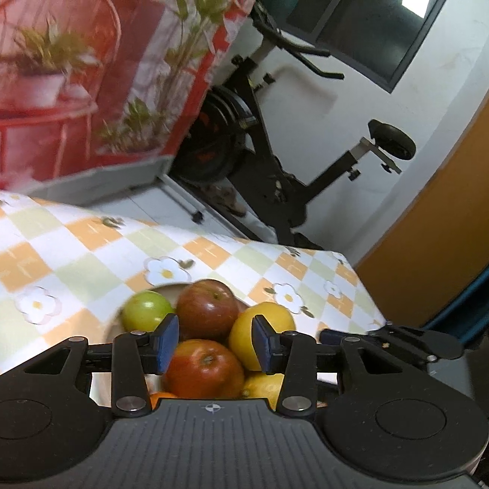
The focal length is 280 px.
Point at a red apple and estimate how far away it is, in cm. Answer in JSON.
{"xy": [207, 306], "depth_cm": 24.4}
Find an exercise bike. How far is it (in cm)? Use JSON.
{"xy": [214, 151], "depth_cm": 122.0}
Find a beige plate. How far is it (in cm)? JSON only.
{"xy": [99, 386], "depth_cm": 19.6}
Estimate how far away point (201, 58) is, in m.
0.86
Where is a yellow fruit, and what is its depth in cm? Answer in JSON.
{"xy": [278, 316], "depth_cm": 22.5}
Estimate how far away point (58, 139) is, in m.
0.67
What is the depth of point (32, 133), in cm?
57.6
